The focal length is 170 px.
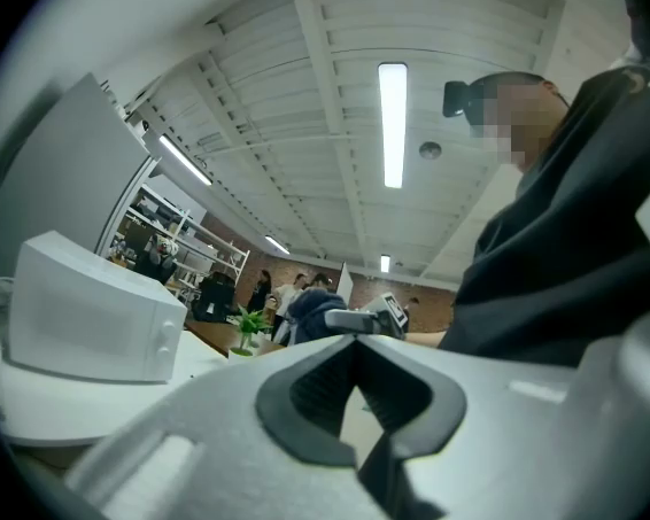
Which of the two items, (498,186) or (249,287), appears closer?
(498,186)

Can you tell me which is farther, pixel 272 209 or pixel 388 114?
pixel 272 209

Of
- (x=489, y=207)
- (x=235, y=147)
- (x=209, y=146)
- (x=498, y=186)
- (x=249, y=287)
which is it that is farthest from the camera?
(x=249, y=287)

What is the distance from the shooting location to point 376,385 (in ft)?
0.286

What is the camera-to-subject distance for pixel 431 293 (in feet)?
14.211

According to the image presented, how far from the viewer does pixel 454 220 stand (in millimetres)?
2422

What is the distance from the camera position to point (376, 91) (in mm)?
1144

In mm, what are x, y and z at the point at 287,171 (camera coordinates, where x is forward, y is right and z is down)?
(2654, -638, -1448)

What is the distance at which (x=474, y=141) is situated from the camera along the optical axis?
3.825ft

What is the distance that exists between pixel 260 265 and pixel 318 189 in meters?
3.103

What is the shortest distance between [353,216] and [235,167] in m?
2.339

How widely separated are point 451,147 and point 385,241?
8.259ft

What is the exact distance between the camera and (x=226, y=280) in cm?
267.7

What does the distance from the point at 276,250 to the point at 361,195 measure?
3135 millimetres

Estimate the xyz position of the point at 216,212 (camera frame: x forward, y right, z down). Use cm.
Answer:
(405.8, -280.6, -117.2)

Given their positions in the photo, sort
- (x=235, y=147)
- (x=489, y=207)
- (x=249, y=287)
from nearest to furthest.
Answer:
(x=489, y=207) → (x=235, y=147) → (x=249, y=287)

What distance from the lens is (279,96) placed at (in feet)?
4.799

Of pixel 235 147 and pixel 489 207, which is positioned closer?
pixel 489 207

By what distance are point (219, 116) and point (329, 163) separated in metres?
1.638

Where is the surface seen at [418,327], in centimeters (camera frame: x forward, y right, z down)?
(412.5, 248.1, 187.0)

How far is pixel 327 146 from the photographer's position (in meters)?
1.987

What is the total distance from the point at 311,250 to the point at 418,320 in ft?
11.570

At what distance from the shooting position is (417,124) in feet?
4.251
